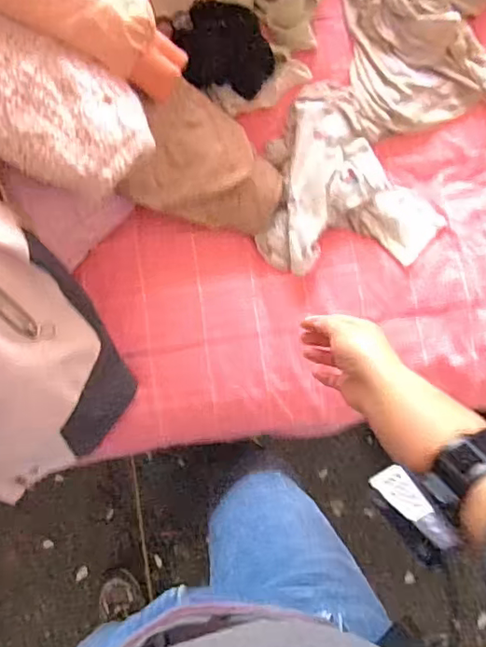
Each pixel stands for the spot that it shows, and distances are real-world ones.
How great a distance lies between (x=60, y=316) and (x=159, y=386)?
0.158 meters

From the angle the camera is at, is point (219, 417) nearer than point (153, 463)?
Yes

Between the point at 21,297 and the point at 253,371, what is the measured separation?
29.4cm

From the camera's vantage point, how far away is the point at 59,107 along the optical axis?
1.732 feet

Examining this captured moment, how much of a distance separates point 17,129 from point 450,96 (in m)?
0.555

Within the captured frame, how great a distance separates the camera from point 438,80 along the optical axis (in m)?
0.763

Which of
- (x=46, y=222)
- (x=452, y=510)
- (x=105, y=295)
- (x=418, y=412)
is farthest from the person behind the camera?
(x=105, y=295)

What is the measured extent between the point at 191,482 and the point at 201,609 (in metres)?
0.787

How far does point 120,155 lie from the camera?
0.551 metres

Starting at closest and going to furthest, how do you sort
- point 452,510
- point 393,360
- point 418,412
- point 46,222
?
point 452,510 → point 418,412 → point 393,360 → point 46,222

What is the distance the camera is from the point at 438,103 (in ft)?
2.502

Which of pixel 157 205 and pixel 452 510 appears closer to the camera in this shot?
pixel 452 510

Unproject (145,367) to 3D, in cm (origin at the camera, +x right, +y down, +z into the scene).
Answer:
(-12.0, 5.4, 67.9)

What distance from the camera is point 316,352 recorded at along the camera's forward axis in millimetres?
588

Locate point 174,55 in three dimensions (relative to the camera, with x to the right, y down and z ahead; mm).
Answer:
(-74, -285, 602)

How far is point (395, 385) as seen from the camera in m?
0.470

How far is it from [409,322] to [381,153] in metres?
0.222

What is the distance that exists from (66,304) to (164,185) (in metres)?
0.184

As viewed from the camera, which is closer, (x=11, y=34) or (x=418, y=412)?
(x=418, y=412)

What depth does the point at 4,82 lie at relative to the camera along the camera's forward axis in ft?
1.659

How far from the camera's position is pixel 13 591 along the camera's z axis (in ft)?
3.604

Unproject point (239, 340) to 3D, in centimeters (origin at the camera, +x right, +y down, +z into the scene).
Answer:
(-0.6, 2.2, 70.8)

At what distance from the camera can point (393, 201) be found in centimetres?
74.3
